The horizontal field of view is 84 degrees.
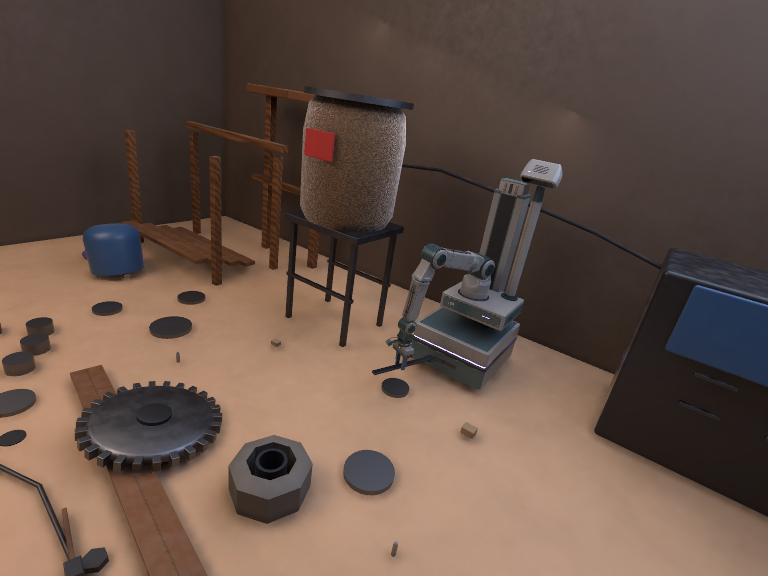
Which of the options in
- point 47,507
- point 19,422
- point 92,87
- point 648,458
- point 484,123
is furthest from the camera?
point 92,87

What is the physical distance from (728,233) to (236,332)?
2.600 meters

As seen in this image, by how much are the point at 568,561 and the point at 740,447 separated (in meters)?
0.900

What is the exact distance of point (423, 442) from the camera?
5.935ft

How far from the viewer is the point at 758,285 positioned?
1.674 meters

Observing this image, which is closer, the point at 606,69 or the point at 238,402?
the point at 238,402

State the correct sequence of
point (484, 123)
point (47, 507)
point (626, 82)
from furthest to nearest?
point (484, 123), point (626, 82), point (47, 507)

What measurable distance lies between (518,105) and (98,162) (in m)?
3.097

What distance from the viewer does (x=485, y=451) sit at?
1.814 meters

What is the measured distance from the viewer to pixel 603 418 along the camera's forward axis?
6.471ft

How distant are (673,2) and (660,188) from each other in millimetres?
856

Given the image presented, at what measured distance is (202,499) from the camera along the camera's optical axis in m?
1.417

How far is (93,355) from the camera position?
201.9cm

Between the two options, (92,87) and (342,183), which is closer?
(342,183)

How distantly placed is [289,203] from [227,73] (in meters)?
1.315

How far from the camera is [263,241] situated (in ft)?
11.989

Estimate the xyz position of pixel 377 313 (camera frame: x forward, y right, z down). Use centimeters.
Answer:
(285.3, -4.4, 17.2)

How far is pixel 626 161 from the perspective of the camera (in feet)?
7.412

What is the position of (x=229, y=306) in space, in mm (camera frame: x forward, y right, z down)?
(2646, -965, 116)

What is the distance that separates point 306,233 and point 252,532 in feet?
9.023

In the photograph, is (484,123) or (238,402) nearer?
(238,402)

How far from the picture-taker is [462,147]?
108.46 inches

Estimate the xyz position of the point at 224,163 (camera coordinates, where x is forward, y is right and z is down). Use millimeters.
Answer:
(4161, -1567, -1223)
